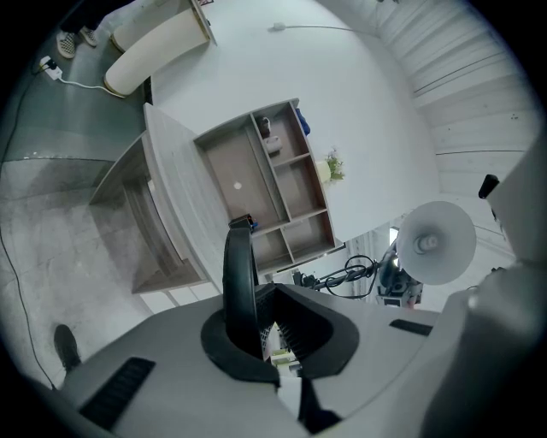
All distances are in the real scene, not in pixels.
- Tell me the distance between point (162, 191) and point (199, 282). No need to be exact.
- Around 14 inches, point to point.
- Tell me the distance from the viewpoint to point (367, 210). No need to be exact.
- It's roughly 33 inches from the lens.
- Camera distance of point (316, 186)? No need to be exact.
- About 28 inches.
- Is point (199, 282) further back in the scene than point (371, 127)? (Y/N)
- N
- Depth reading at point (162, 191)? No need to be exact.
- Looks like 12 inches.
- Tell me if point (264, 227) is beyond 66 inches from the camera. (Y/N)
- N
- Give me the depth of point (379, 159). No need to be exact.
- About 30 inches.
